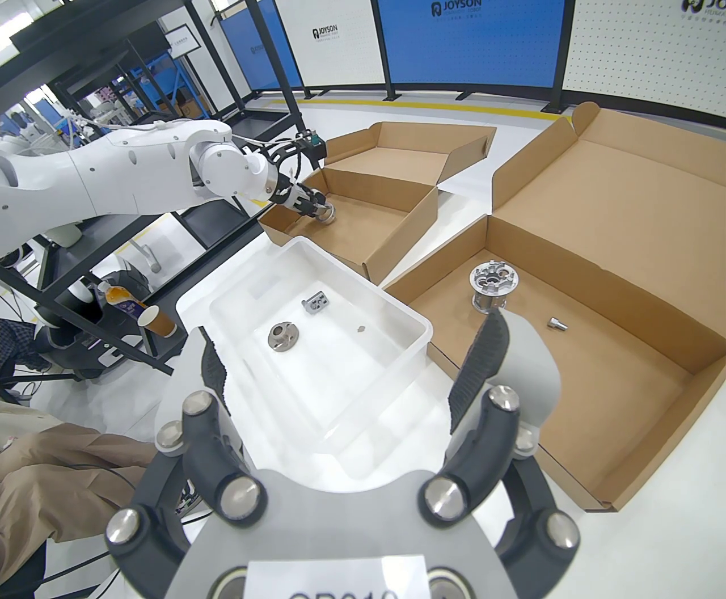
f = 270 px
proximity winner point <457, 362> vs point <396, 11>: point <457, 362>
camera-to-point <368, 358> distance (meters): 0.401
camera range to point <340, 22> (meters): 2.206
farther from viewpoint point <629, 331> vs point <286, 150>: point <286, 150>
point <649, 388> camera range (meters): 0.276
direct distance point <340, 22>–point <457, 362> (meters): 3.114
